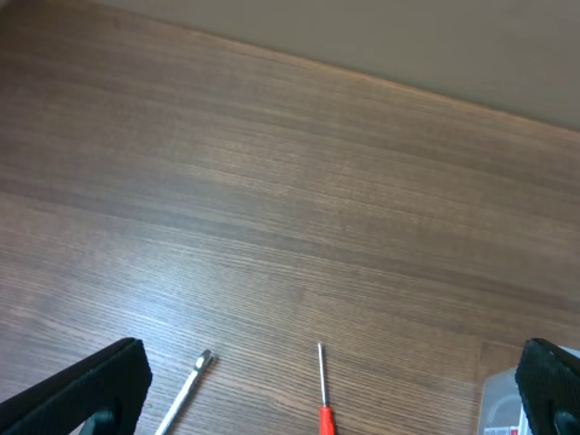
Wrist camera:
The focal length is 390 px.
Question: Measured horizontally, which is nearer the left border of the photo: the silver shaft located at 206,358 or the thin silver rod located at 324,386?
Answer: the silver shaft

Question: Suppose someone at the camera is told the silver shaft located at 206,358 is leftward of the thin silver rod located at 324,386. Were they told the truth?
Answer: yes

